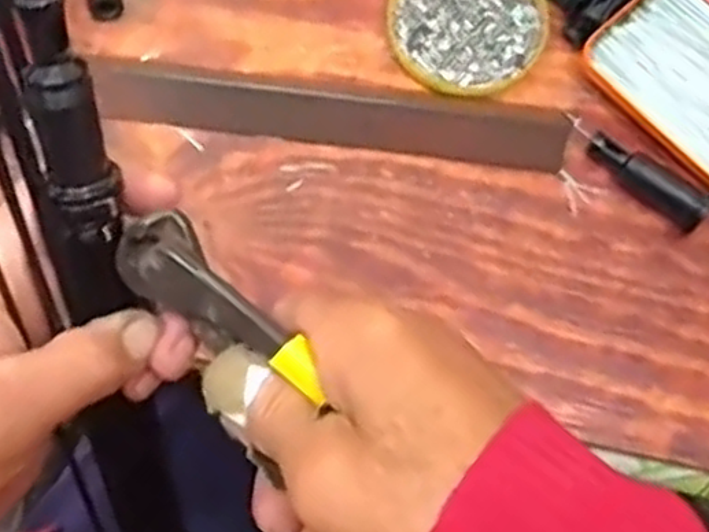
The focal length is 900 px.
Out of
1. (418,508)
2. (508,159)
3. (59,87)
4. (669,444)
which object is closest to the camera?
(418,508)

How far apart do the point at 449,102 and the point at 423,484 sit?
286 mm

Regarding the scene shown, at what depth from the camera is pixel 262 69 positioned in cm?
47.1

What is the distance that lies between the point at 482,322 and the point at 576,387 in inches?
2.10

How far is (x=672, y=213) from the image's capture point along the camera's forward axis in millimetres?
444

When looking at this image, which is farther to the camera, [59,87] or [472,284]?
[472,284]

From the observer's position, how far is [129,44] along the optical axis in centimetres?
47.2

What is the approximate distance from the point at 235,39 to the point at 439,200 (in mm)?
142

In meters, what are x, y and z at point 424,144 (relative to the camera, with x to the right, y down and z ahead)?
(0.036, -0.063, 0.461)

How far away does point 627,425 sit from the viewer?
42.2cm

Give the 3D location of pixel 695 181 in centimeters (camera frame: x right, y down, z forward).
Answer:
(16.9, -4.2, 44.3)

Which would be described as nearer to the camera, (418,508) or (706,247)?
(418,508)

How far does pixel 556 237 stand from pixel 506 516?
26.0 cm

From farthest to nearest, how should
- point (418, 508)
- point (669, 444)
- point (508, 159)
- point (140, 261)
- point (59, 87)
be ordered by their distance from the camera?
point (508, 159)
point (669, 444)
point (140, 261)
point (59, 87)
point (418, 508)

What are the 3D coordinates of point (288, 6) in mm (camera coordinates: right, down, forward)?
(-36, -142, 483)

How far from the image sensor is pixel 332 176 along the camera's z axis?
45.5cm

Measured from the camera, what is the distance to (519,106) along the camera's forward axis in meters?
0.465

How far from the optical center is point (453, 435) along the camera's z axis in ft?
0.725

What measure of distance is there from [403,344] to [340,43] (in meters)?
0.274

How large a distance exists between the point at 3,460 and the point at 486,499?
14.7cm

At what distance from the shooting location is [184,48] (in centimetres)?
47.3

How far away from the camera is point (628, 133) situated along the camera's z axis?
1.519ft

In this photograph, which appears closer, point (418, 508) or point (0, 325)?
point (418, 508)
